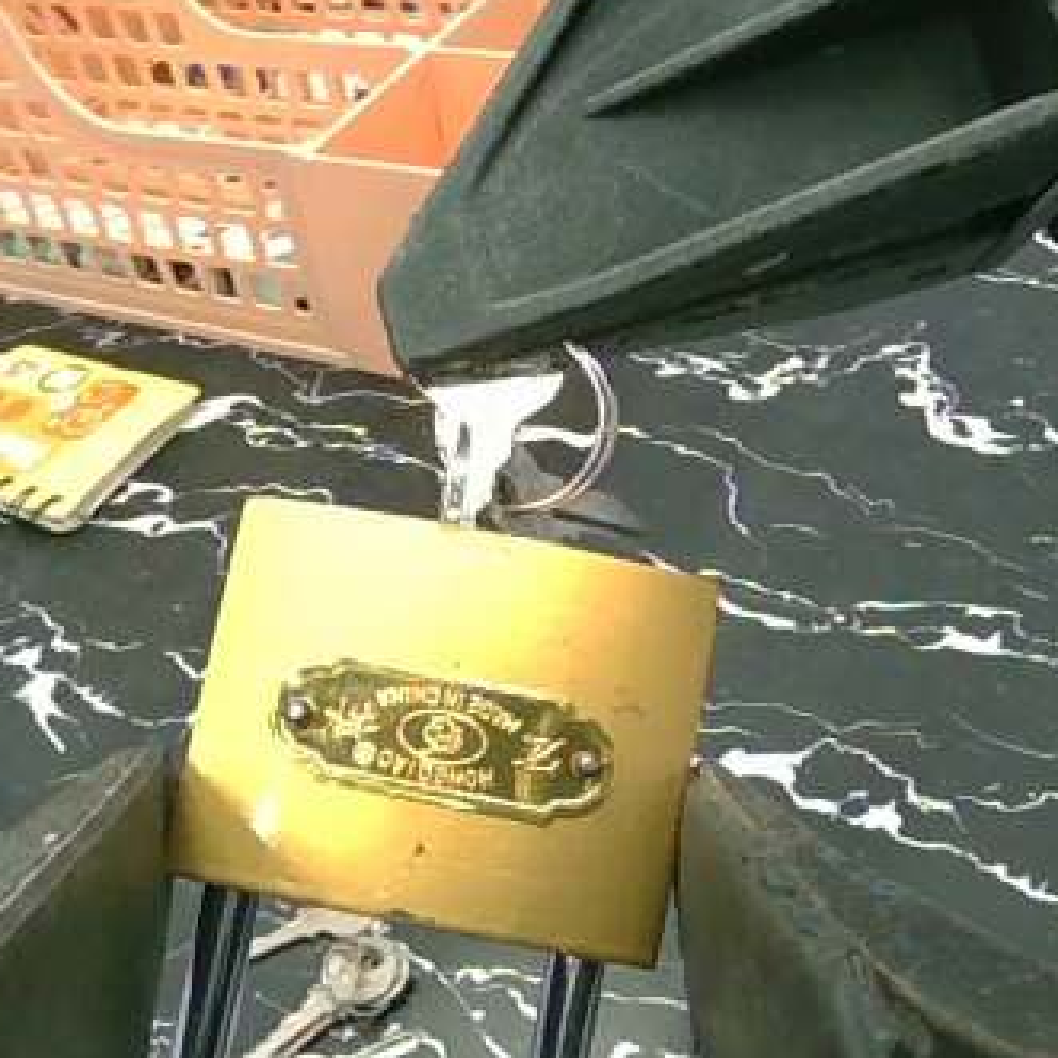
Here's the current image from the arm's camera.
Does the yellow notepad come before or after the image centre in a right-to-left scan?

after

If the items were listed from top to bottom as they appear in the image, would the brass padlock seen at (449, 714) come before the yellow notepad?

no

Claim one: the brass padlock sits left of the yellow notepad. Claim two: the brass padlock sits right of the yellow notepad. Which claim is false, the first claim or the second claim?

the first claim

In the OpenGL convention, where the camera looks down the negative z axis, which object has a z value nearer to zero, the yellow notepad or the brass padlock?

the brass padlock

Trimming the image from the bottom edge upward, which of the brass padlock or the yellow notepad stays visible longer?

the yellow notepad

